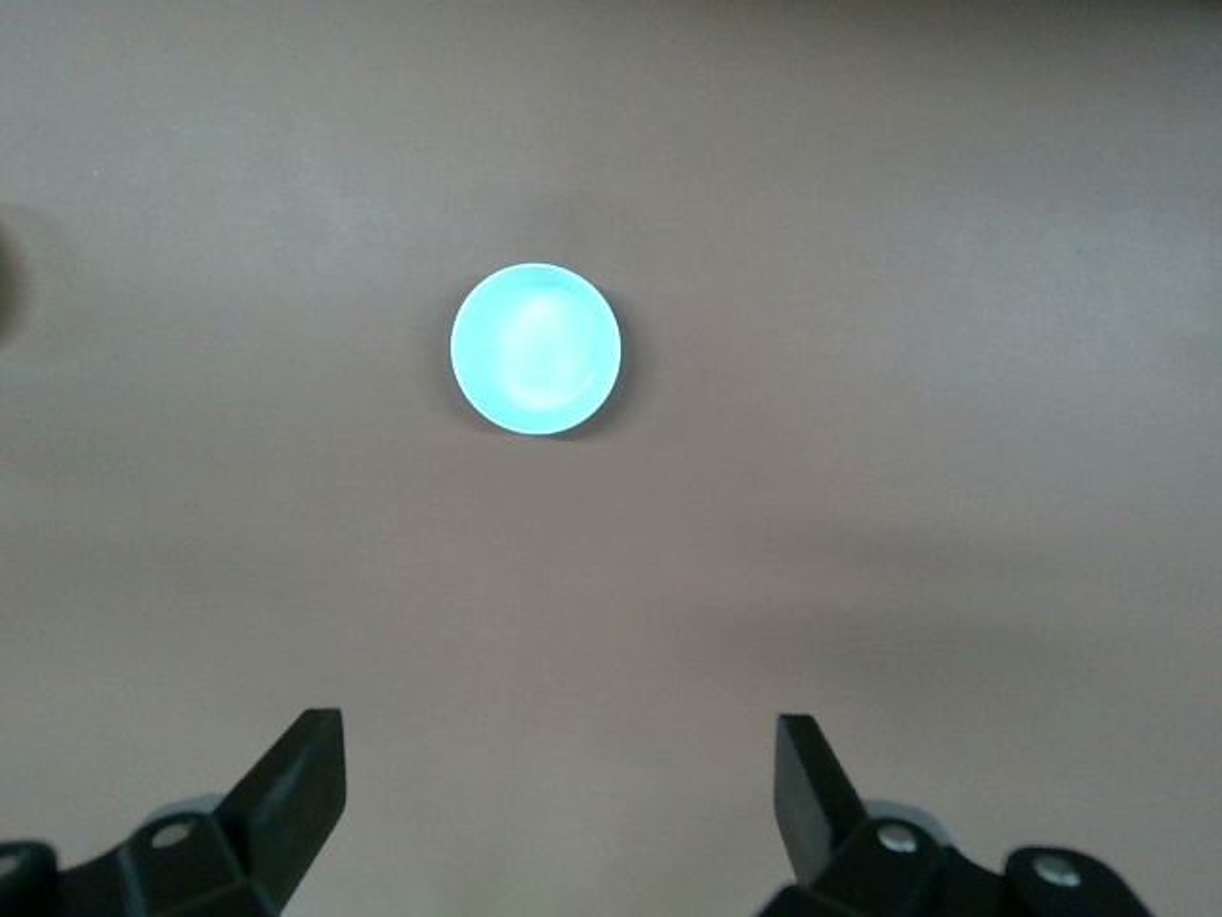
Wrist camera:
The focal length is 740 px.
- required jaw opening for the light blue bowl (cm): 12
- the light blue bowl camera range (cm): 56
